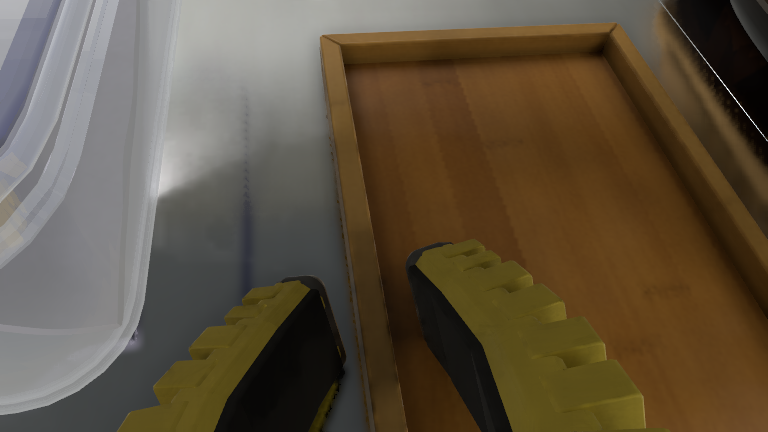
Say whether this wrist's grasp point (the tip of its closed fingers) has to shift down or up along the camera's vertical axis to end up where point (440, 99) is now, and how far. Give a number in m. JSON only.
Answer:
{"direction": "up", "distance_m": 0.074}

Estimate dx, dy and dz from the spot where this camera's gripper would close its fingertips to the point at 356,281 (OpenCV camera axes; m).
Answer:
(-0.005, -0.008, 0.008)

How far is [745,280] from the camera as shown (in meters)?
0.165

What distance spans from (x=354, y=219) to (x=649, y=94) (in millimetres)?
134

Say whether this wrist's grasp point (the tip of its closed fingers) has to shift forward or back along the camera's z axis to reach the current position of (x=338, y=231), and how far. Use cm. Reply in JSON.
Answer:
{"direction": "forward", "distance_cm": 3.7}

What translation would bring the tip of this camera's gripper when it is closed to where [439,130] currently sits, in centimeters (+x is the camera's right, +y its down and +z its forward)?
(2.4, -6.0, 5.8)

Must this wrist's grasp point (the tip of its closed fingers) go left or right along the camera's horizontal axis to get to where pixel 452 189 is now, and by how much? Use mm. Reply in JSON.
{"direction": "right", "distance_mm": 27}

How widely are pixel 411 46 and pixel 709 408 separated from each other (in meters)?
0.165

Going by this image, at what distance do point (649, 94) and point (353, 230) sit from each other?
13.6 cm

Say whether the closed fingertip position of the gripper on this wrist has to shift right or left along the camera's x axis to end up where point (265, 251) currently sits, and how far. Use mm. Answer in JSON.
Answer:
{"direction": "left", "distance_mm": 37}

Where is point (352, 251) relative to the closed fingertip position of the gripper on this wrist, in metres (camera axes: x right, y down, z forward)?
(-0.007, -0.016, 0.014)

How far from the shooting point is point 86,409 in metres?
0.137

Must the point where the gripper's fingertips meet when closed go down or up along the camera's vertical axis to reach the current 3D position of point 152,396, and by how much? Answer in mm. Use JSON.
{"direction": "down", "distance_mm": 24}

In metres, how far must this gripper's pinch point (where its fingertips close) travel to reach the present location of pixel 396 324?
0.014

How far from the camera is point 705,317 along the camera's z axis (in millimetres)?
158

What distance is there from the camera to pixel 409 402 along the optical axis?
13.7 cm

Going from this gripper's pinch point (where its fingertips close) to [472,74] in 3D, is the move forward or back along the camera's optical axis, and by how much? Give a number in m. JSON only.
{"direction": "forward", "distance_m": 0.079}

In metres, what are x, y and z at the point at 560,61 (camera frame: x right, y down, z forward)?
(0.079, -0.069, 0.226)

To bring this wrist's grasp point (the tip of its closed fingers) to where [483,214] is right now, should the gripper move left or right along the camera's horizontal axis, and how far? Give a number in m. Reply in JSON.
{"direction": "right", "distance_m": 0.037}

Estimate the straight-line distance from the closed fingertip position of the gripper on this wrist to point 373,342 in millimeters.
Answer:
8
